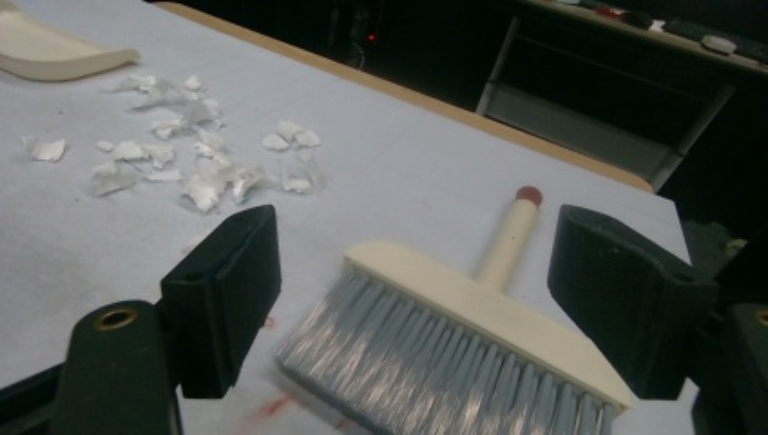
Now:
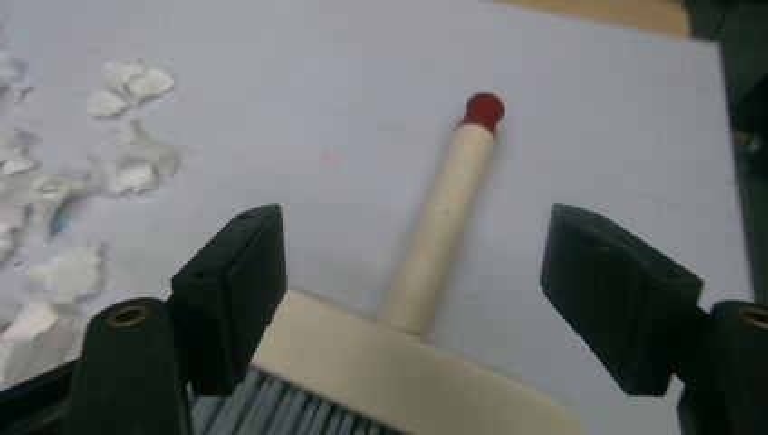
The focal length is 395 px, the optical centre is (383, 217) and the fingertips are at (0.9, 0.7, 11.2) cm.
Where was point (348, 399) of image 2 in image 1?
[460, 317]
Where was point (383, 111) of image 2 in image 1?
[460, 186]
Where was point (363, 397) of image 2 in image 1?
[470, 317]
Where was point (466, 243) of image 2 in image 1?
[522, 261]
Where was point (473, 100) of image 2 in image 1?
[523, 189]
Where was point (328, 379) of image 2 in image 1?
[450, 300]
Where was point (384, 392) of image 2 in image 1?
[487, 313]
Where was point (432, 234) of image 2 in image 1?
[505, 247]
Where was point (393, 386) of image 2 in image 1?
[491, 315]
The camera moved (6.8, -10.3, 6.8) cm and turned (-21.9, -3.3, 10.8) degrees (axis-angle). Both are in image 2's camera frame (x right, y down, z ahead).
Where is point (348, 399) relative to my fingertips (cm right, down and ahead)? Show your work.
Match in image 1: (460, 317)
Lens distortion: small
Without the rotation = (460, 317) rotated by (21.9, 3.3, -10.8) degrees = (486, 146)
Disparity in y = 146 - 399 = -253 px
Pixels from centre = 146 - 217 = -71 px
Depth = (focal length * move down - pixels from centre * move ahead) / disparity = (395 * (-10.3) - (-71) * 6.8) / (-253) = (-4068.5 - (-482.8)) / (-253) = -3585.7 / (-253) = 14.2 cm
Right of the camera = (x - centre x) * depth / focal length = (348 - 383) * 14.2 / 395 = -1.3 cm
Down from the camera = (y - centre y) * depth / focal length = (399 - 217) * 14.2 / 395 = 6.5 cm
Offset = (right, down, depth) - fingertips = (-1.3, 6.5, 14.2) - (0.9, 0.7, 11.2) = (-2.2, 5.8, 3.0) cm
Is that point where the fingertips would close? no
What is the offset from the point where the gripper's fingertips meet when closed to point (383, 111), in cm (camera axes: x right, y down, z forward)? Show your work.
Match in image 1: (460, 186)
Lens distortion: small
Without the rotation = (460, 186) rotated by (21.9, 3.3, -10.8) degrees = (471, 1)
Disparity in y = 1 - 111 = -110 px
Pixels from centre = 1 - 217 = -216 px
Depth = (focal length * move down - pixels from centre * move ahead) / disparity = (395 * (-10.3) - (-216) * 6.8) / (-110) = (-4068.5 - (-1468.8)) / (-110) = -2599.7 / (-110) = 23.6 cm
Right of the camera = (x - centre x) * depth / focal length = (383 - 383) * 23.6 / 395 = 0.0 cm
Down from the camera = (y - centre y) * depth / focal length = (111 - 217) * 23.6 / 395 = -6.3 cm
Offset = (right, down, depth) - fingertips = (0.0, -6.3, 23.6) - (0.9, 0.7, 11.2) = (-0.9, -7.0, 12.4) cm
Is that point where the fingertips would close? no
